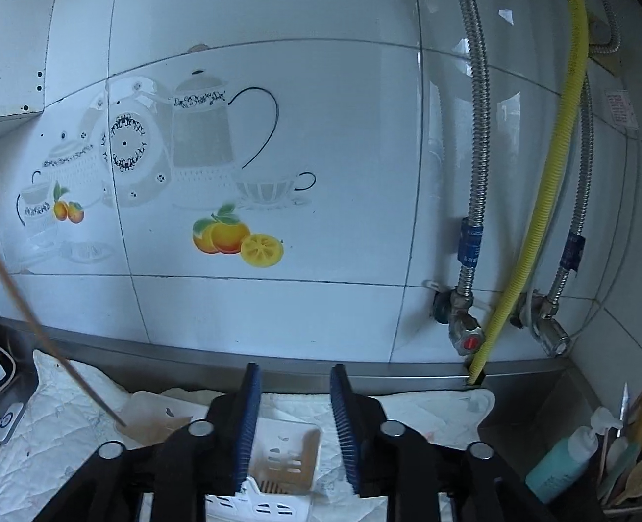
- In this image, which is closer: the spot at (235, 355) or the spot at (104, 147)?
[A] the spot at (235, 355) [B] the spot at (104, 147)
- B
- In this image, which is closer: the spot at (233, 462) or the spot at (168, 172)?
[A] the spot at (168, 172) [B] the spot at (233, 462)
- B
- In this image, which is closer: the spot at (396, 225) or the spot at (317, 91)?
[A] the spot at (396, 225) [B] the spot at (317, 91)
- B
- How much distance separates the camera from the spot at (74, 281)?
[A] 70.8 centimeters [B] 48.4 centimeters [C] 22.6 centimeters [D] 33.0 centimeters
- D
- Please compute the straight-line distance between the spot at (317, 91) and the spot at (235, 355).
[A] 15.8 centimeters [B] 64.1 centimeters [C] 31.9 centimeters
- C
